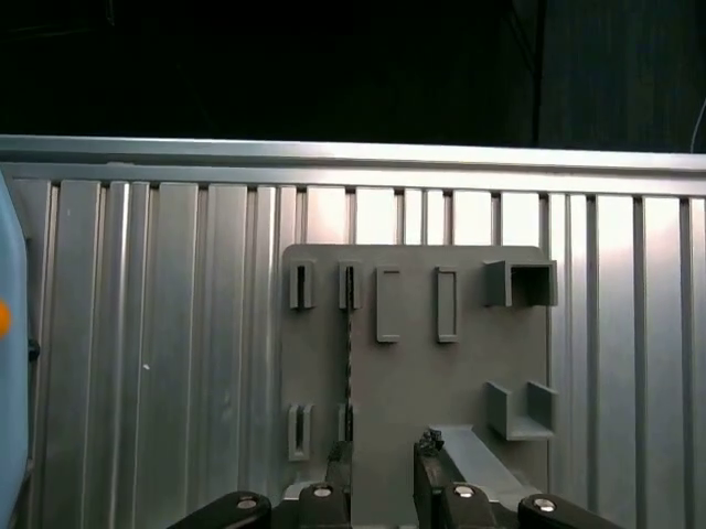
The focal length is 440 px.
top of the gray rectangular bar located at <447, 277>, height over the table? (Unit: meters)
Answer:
approx. 0.018 m
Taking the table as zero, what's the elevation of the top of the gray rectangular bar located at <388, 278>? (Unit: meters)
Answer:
approx. 0.018 m
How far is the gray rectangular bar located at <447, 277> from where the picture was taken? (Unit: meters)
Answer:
approx. 0.338 m
